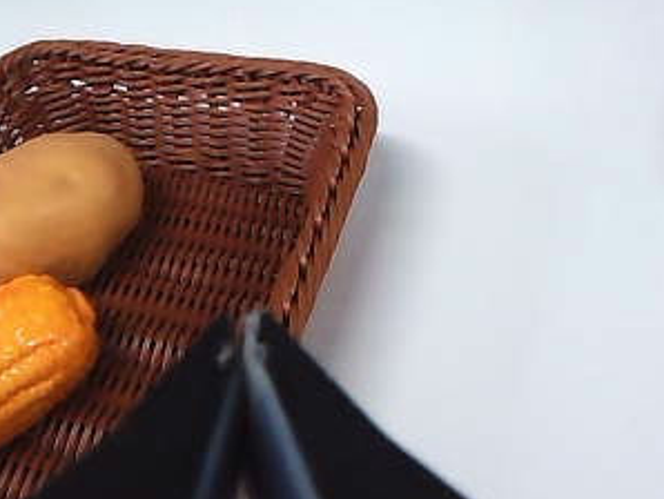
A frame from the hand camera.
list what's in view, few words wicker basket, potato-like item, bumpy orange item, black gripper
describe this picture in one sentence A black gripper points over a woven basket on a white surface, with a tan potato-like item and a shiny orange ridged item inside the basket.
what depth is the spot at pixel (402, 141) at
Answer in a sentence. In camera coordinates, the spot at pixel (402, 141) has a depth of 505 mm.
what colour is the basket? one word brown
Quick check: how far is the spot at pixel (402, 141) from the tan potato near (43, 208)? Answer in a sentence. The distance from the spot at pixel (402, 141) to the tan potato near (43, 208) is 191 mm.
